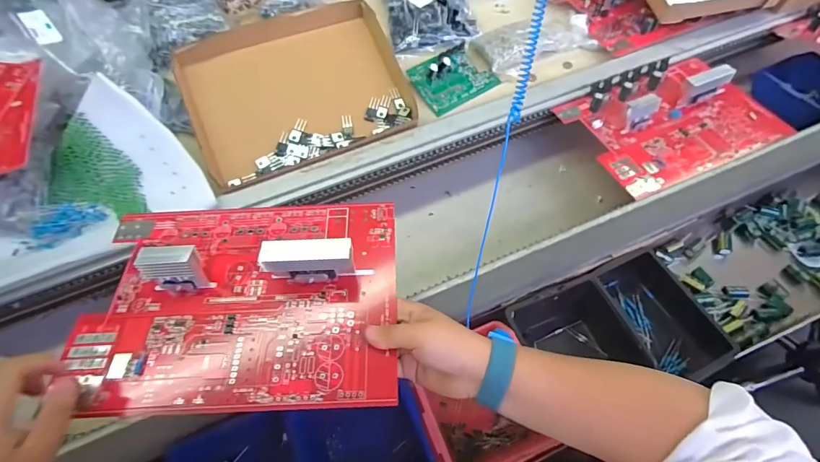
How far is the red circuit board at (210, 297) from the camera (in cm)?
36.1
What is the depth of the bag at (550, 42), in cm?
71.2
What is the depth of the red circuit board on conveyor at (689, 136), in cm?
60.9
